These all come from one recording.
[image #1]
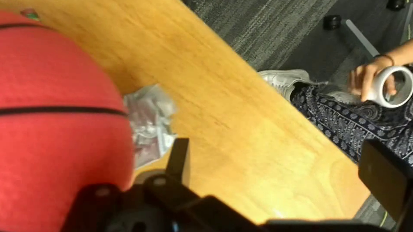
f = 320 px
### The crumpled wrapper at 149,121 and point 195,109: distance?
46 mm.

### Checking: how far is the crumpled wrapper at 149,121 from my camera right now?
195 mm.

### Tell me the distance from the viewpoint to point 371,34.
1482 mm.

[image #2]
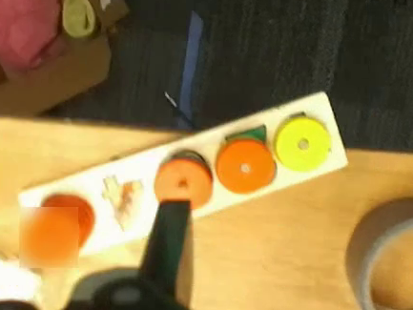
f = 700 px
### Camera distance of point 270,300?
500 mm.

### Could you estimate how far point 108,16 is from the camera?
1138 mm.

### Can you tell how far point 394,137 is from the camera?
1389 mm.

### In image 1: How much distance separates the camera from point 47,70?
112 mm.

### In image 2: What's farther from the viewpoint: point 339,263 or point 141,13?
Point 141,13.

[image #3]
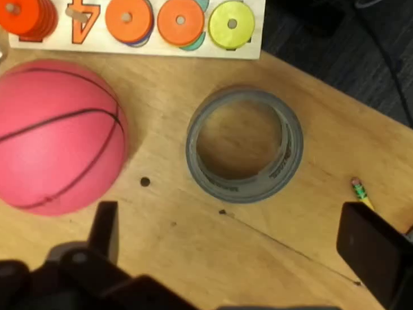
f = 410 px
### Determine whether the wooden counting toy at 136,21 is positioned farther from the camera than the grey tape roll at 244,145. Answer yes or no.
No.

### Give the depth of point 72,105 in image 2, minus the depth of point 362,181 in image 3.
982 mm.

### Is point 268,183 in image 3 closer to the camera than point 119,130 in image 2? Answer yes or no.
Yes.

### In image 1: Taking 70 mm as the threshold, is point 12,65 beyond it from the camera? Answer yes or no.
Yes.

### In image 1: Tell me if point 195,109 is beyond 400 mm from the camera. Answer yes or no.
No.

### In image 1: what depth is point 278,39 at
1286 mm.

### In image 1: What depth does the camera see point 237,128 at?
252 mm.

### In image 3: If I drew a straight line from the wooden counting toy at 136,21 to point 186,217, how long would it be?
183 mm.

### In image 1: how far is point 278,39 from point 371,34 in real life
534 mm.

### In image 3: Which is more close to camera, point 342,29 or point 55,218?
Point 55,218.

